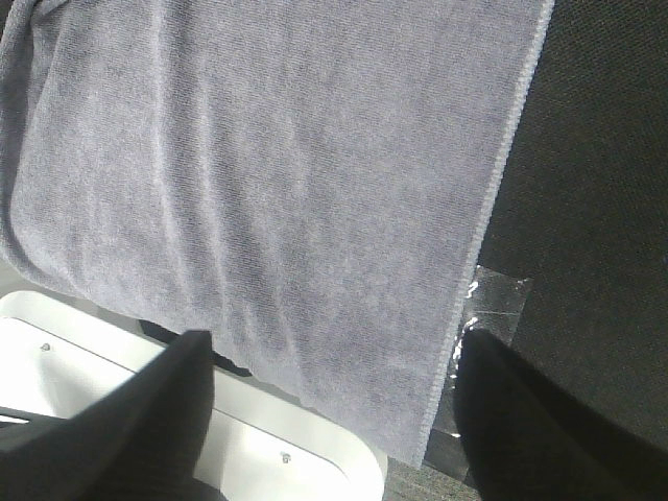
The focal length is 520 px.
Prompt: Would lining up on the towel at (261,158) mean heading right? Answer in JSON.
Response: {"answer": false}

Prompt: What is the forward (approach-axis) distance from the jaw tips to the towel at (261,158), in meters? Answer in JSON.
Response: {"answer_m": 0.181}

